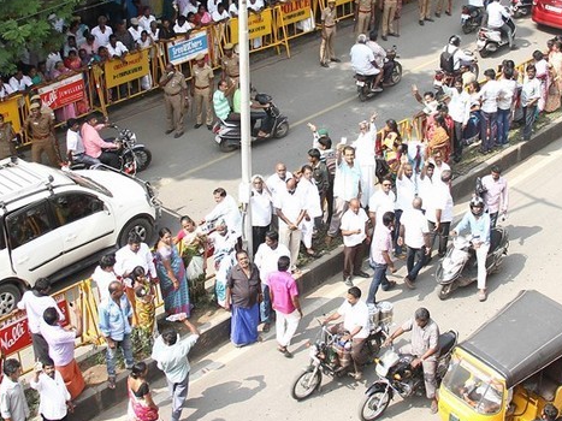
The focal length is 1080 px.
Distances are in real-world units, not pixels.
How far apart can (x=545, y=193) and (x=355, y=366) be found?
6383 millimetres

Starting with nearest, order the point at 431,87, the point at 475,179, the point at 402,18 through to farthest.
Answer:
the point at 475,179 < the point at 431,87 < the point at 402,18

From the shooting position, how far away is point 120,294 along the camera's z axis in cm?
1301

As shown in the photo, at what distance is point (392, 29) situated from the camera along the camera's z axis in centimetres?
2487

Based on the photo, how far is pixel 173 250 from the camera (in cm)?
1394

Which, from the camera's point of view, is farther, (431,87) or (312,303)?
(431,87)

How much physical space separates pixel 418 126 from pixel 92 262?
6097 millimetres

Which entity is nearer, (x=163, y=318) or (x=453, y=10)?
(x=163, y=318)

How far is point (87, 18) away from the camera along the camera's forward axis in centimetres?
2308

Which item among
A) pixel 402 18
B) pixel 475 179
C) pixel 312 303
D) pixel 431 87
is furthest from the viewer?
pixel 402 18

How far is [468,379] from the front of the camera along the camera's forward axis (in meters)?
11.8

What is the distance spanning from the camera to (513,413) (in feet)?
39.6

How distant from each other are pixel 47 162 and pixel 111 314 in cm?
617

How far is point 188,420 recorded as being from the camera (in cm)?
1303

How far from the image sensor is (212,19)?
884 inches

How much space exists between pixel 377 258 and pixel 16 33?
7.74 meters

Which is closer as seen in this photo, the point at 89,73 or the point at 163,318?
the point at 163,318

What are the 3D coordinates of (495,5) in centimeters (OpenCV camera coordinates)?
(460, -440, 2291)

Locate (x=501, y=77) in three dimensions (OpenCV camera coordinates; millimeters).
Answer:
(3862, -2332, 18717)

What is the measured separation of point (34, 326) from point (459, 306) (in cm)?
584

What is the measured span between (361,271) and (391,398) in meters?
3.31

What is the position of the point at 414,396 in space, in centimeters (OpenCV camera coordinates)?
(164, 228, 1315)

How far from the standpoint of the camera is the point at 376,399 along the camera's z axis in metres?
12.7
